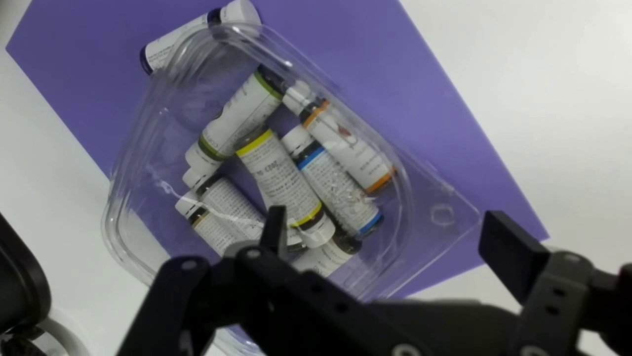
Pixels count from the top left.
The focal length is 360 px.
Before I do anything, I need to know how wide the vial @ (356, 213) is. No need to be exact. 2 cm
